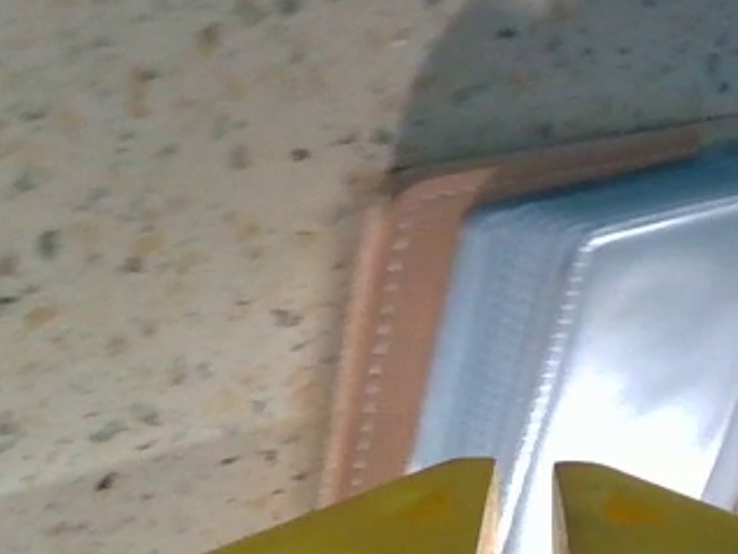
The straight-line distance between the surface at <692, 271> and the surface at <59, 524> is 0.084 meters.
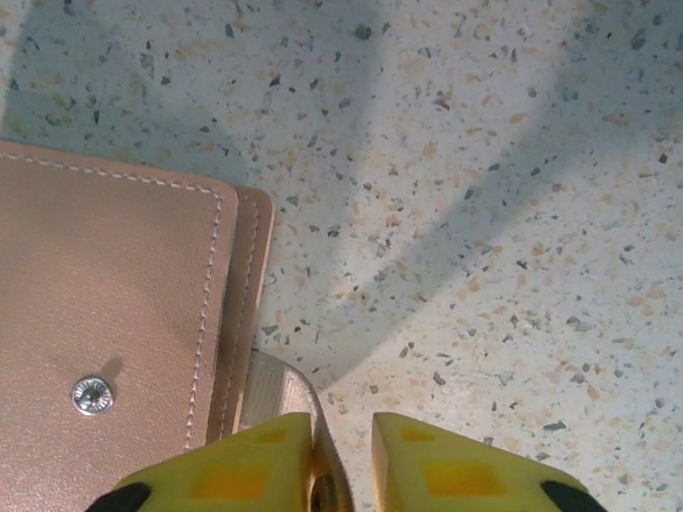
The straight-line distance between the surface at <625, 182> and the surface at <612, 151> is 0.008 meters.
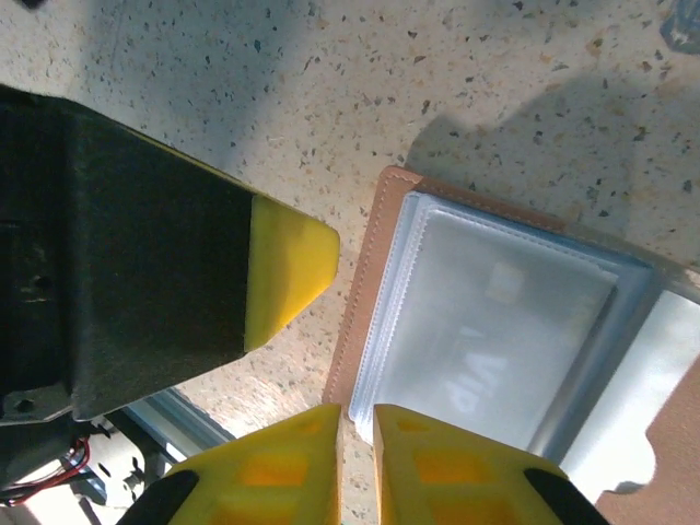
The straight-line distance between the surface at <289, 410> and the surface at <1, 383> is 0.137 meters.
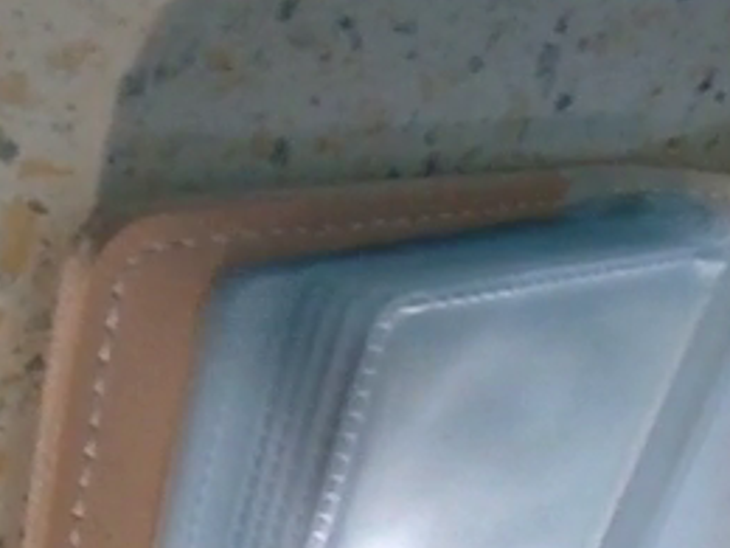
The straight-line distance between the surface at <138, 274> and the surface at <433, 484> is 0.037 meters.
